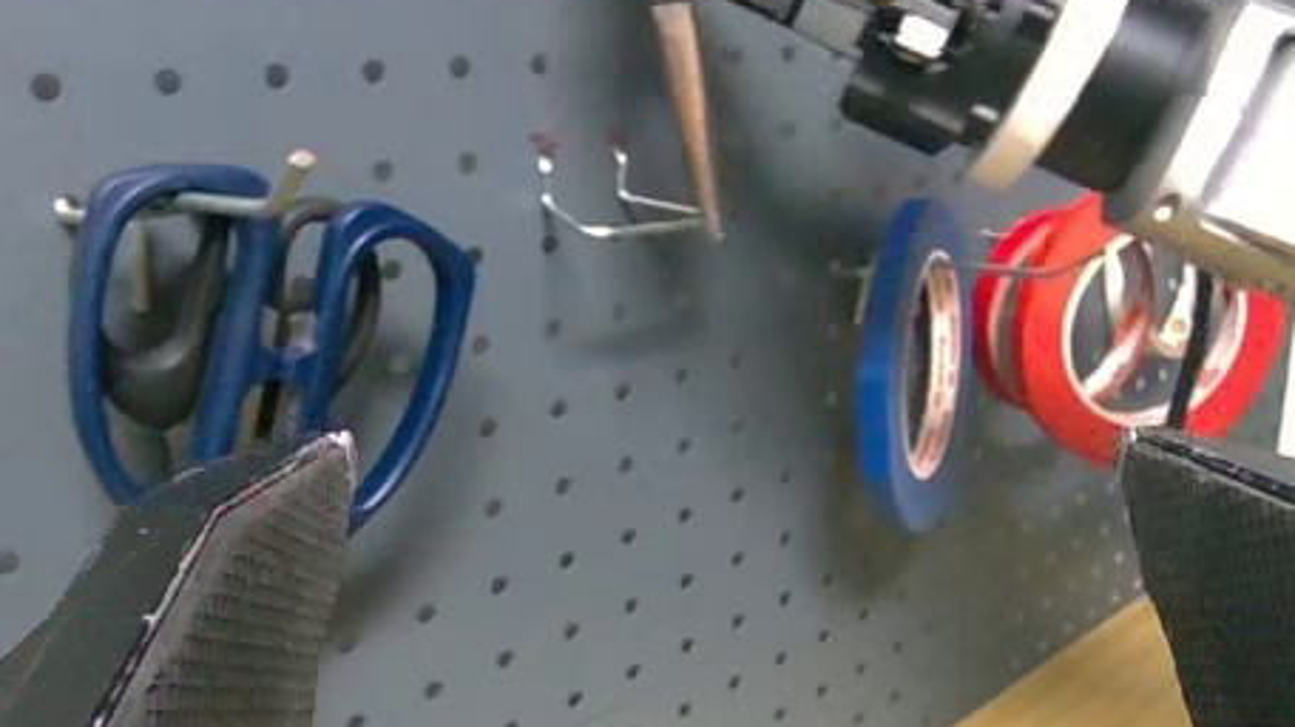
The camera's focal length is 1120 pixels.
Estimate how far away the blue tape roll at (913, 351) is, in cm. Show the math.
Real size ≈ 11.1 cm
Endpoints: (913, 203), (913, 529)
Size in the image = 529 - 203 = 326 px
Depth = focal length * real size / size in the image = 1120 * 11.1 / 326 = 38.1 cm
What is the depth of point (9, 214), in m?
0.22
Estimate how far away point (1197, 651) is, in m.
0.09
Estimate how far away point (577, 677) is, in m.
0.35
